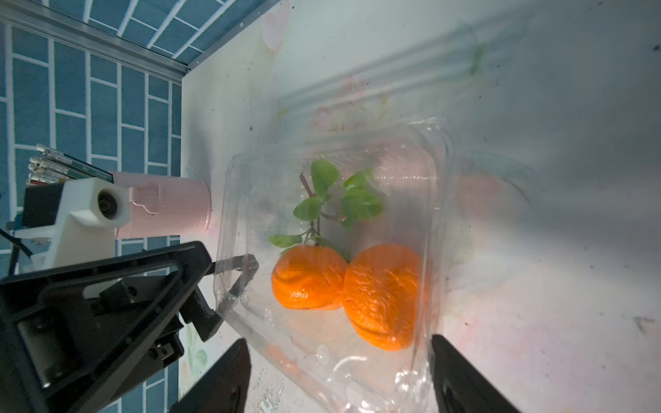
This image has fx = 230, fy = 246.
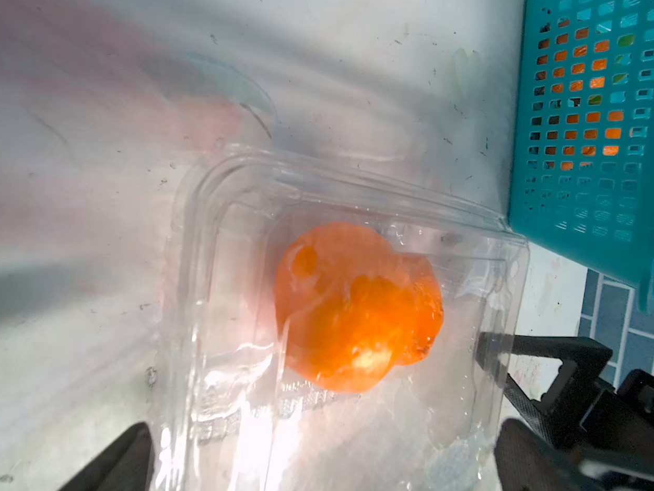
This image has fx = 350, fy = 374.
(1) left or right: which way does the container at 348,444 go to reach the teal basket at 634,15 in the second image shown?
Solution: right
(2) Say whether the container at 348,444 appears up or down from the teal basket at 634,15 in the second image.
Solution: down
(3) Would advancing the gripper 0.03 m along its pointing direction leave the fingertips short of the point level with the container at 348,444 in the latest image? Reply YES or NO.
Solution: YES
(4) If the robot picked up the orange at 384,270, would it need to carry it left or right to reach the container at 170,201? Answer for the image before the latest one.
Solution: left
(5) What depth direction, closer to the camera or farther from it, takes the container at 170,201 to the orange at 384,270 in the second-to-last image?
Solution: closer
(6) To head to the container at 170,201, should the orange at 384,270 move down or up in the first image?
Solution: up
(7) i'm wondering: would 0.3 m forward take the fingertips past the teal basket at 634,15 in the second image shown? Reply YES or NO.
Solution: YES
